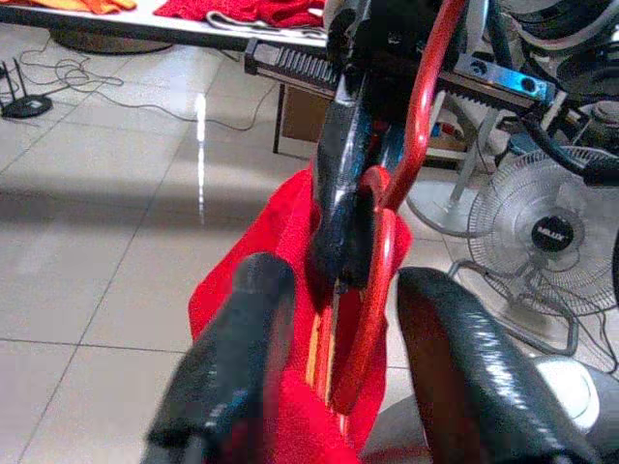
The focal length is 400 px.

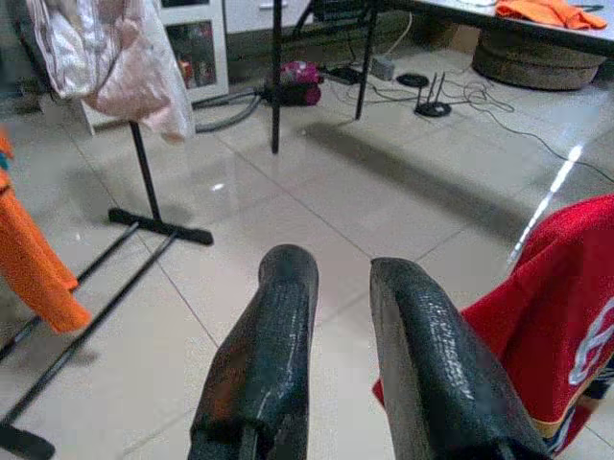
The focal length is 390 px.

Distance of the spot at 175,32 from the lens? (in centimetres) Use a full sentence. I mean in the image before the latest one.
Looking through the camera, the spot at 175,32 is about 67 centimetres away.
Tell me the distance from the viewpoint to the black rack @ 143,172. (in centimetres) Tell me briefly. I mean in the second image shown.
The depth of the black rack @ 143,172 is 106 centimetres.
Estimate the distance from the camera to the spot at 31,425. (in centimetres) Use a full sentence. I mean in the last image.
Looking through the camera, the spot at 31,425 is about 77 centimetres away.
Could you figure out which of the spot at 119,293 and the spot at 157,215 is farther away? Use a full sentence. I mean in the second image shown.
Out of the spot at 119,293 and the spot at 157,215, the one further from the camera is the spot at 157,215.
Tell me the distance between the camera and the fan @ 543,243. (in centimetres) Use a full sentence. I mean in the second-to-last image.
Seen from the camera, the fan @ 543,243 lies at a depth of 109 centimetres.
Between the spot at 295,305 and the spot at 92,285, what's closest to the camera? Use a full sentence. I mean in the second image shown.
When the spot at 295,305 and the spot at 92,285 are compared by distance to the camera, the closer is the spot at 295,305.
